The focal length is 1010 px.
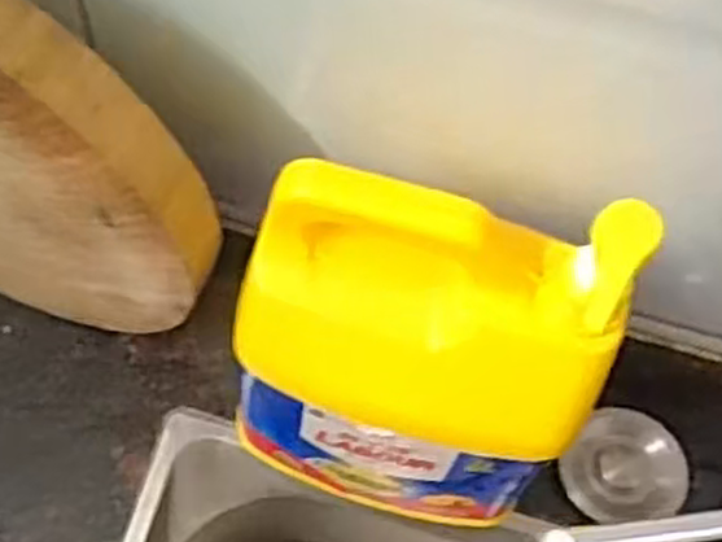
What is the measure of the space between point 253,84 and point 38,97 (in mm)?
172

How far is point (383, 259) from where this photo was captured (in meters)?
0.499

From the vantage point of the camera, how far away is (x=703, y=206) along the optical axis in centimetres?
62.1

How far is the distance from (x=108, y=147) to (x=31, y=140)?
0.045 metres

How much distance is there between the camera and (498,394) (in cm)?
52.4

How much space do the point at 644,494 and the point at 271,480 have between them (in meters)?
0.261

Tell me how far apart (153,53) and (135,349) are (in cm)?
25.1

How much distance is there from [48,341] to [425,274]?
0.369m

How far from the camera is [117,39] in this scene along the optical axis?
0.573m

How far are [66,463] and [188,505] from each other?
94mm

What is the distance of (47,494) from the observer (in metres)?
0.702

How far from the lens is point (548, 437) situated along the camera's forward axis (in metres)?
0.534

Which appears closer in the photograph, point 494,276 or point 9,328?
point 494,276

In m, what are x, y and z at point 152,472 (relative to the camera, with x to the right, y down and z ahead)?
(-0.151, 0.145, 0.713)

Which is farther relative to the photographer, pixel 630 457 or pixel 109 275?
pixel 630 457

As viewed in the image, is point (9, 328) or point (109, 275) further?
point (9, 328)

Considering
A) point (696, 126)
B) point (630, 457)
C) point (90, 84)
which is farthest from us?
point (630, 457)

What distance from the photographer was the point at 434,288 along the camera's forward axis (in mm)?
500

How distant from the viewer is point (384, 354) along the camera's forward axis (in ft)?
1.720

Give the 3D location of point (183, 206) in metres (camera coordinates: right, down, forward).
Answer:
(-0.096, -0.035, 0.539)

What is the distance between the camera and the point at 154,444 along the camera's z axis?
0.722 m

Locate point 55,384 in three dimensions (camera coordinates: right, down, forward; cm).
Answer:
(-22.9, 8.5, 73.4)

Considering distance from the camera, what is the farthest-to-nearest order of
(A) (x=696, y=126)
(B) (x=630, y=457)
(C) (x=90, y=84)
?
(B) (x=630, y=457)
(A) (x=696, y=126)
(C) (x=90, y=84)
